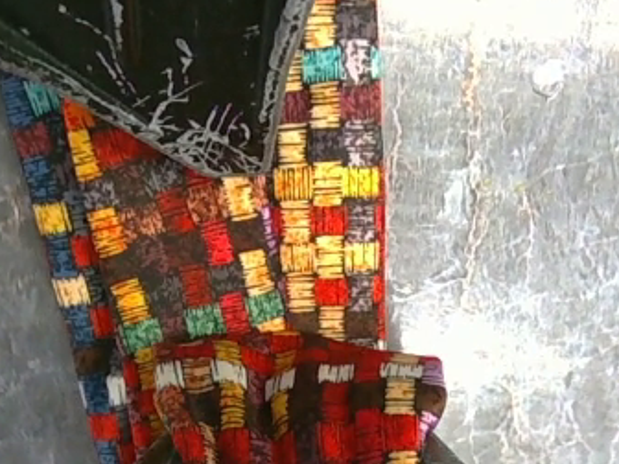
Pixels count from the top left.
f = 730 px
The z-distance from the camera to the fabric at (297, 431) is 5 inches.
